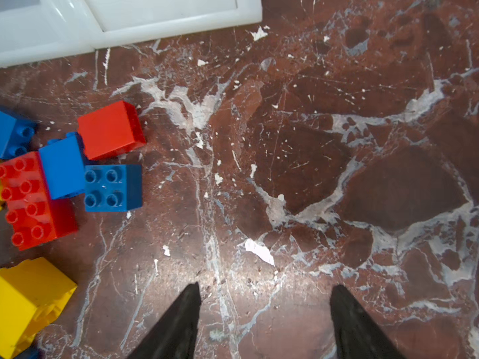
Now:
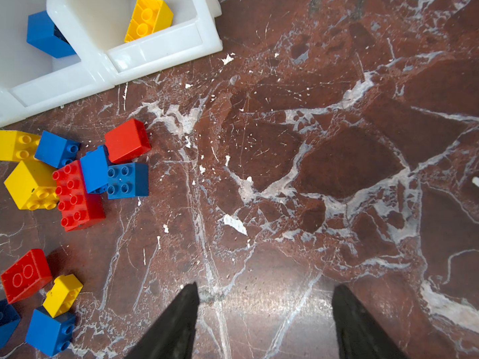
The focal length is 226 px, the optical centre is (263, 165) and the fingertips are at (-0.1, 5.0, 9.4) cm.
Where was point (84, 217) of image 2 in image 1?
[49, 233]
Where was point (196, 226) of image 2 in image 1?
[209, 250]
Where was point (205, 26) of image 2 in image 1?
out of view
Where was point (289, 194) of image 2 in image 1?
[330, 220]
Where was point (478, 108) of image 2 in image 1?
out of view
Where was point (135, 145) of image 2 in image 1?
[126, 139]
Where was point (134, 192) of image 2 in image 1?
[124, 206]
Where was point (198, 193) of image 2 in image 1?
[211, 209]
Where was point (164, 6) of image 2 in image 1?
out of view
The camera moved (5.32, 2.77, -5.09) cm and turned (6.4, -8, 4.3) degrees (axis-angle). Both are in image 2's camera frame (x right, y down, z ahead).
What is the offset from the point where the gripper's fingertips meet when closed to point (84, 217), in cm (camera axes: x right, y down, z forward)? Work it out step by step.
Same point in image 1: (49, 233)
Lens distortion: small
With the camera's turn undone = (49, 233) rotated by (-6.4, 8, -4.3) degrees = (101, 266)
Shift in y = 266 - 217 = 49 px
Pixels from centre = 266 - 165 = 101 px
Depth = (focal length * move down - pixels from centre * move ahead) / shift = (226 * 2.77 - 101 * (-5.09)) / 49 = (626.02 - (-514.09)) / 49 = 1140.11 / 49 = 23.3 cm
Right of the camera: about -18.5 cm
Down from the camera: about 5.0 cm
Offset = (right, down, depth) - fingertips = (-18.5, 5.0, 23.3) - (-0.1, 5.0, 9.4) = (-18.4, 0.0, 13.9) cm
If I closed now, would that point be between the fingertips? no
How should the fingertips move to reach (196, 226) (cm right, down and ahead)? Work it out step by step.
Same point in image 1: (209, 250)
Lens distortion: small
With the camera's turn undone = (209, 250) rotated by (-6.4, 8, -4.3) degrees = (247, 281)
Shift in y = 281 - 226 = 55 px
Pixels from centre = 281 - 165 = 116 px
Depth = (focal length * move down - pixels from centre * move ahead) / shift = (226 * 2.77 - 116 * (-5.09)) / 55 = (626.02 - (-590.44)) / 55 = 1216.46 / 55 = 22.1 cm
Right of the camera: about -6.5 cm
Down from the camera: about 5.6 cm
Offset = (right, down, depth) - fingertips = (-6.5, 5.6, 22.1) - (-0.1, 5.0, 9.4) = (-6.4, 0.6, 12.7) cm
If I closed now, would that point be between the fingertips? no
